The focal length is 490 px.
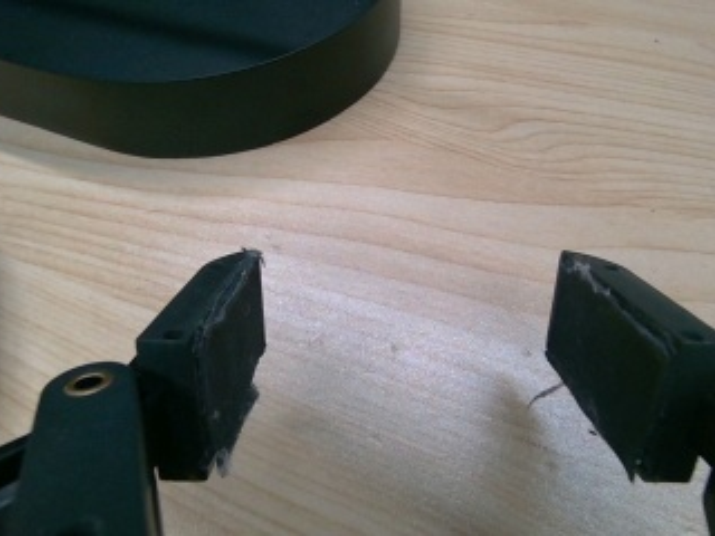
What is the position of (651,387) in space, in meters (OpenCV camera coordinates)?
(0.041, 0.017, 0.066)

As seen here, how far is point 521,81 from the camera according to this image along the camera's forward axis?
0.180m

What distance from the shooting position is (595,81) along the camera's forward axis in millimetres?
179

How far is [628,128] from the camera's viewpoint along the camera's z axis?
0.164 m

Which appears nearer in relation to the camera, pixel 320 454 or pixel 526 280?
pixel 320 454

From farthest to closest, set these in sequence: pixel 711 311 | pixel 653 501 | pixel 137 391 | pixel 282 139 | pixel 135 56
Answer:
pixel 135 56 → pixel 282 139 → pixel 711 311 → pixel 653 501 → pixel 137 391

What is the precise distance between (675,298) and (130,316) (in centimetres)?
14.6

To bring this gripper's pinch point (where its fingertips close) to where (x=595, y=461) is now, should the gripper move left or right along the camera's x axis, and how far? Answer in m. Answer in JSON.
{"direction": "right", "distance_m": 0.041}

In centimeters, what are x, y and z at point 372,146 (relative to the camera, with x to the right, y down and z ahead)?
(0.5, -4.1, 16.3)

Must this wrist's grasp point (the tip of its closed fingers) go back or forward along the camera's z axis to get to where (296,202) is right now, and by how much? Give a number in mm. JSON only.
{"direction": "forward", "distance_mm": 39}

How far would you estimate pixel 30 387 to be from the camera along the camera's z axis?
4.77 inches

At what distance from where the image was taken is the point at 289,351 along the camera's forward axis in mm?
124

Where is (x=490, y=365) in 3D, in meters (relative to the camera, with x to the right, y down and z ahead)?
(0.033, 0.024, 0.119)

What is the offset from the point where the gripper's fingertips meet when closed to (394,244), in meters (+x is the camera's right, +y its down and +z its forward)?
(-0.001, -0.013, 0.029)

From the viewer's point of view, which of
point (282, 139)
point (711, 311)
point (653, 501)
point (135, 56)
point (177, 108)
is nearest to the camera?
point (653, 501)

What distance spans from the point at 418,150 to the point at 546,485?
0.106 meters

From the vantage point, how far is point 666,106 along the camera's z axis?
0.557 feet

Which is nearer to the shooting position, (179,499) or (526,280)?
(179,499)

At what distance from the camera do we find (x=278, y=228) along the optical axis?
0.477 feet

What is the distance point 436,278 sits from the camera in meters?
0.134

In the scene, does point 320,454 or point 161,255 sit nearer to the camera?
point 320,454

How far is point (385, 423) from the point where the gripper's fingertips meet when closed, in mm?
30

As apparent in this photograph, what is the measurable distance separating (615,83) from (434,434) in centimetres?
14.8

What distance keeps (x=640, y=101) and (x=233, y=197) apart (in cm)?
14.7

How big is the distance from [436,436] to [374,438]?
0.014 m

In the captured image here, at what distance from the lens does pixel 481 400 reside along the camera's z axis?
115mm

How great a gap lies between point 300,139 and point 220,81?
0.113 feet
